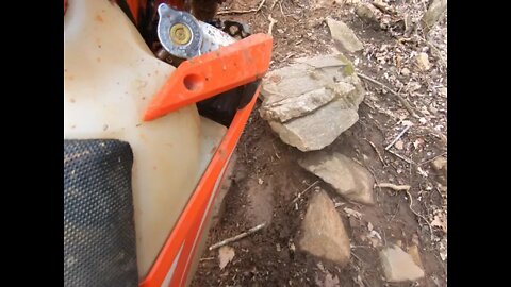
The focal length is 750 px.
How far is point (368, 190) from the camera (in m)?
2.270
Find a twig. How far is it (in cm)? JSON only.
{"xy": [393, 93], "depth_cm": 256.5}
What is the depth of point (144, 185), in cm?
143.1
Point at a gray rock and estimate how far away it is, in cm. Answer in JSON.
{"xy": [312, 100], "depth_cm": 230.9}
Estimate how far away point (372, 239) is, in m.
2.182
